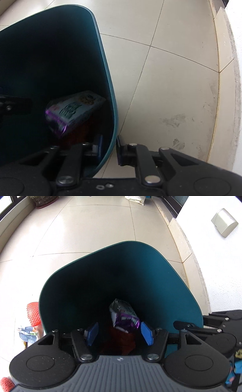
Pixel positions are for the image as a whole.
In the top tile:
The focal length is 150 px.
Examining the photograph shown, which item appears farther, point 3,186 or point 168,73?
point 168,73

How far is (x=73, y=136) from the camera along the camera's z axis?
12.51 inches

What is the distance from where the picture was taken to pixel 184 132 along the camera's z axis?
381 mm

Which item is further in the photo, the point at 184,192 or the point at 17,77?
the point at 17,77

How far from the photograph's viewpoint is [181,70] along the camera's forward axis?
45.6cm

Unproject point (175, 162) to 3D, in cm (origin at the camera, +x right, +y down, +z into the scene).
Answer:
(3.0, 3.5, 7.1)

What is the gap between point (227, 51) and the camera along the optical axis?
41.0 cm

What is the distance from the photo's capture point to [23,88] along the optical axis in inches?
9.40

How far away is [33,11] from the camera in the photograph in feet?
2.04

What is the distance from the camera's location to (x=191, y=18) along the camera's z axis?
565mm

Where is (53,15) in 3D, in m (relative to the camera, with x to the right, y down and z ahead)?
(-0.089, -0.112, 0.160)

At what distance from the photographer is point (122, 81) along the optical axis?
17.45 inches

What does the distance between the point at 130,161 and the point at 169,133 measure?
1.046 feet

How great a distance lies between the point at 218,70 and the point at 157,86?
0.26 metres

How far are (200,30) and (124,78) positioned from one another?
1.420ft

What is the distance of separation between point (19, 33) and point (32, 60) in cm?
5.5

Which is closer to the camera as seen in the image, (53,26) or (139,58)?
(53,26)

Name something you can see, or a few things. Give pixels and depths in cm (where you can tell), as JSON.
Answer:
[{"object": "raised ledge", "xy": [232, 87], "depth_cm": 34.5}, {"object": "bin", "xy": [107, 79]}, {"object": "wrapper", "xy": [73, 110]}]
